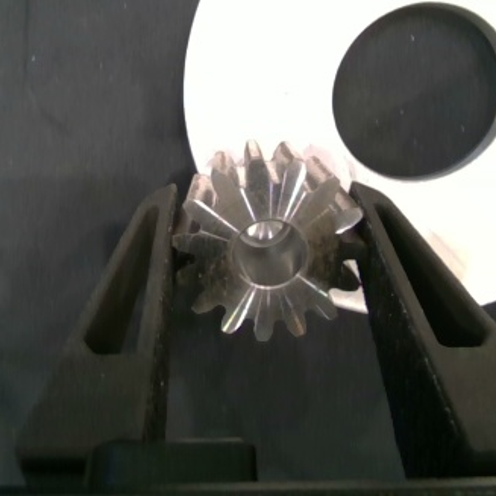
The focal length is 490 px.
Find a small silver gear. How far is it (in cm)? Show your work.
Position in the image: (269, 210)
Endpoints: (242, 324), (288, 146)
Size in pixels = √((288 − 242)² + (324 − 146)²) = 184 px
Actual size ≈ 4.2 cm
Depth = focal length × actual size / size in pixels = 490 × 4.2 / 184 = 11.2 cm
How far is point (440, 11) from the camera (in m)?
0.14
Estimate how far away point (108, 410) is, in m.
0.07
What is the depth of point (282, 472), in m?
0.19
